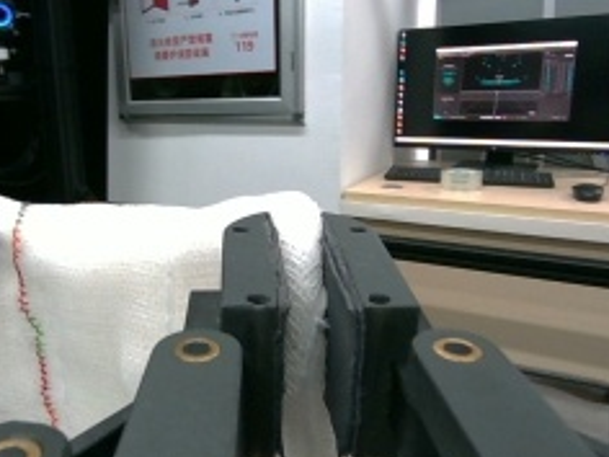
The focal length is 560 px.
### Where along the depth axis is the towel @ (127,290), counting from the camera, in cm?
13.0 cm

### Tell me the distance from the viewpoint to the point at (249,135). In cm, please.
154.0 cm

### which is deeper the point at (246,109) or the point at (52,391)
The point at (246,109)

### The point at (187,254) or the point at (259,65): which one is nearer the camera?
The point at (187,254)

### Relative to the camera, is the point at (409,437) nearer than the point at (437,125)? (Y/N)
Y

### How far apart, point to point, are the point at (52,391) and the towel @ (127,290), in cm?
5.6 cm

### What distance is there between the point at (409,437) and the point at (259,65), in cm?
147.4 cm

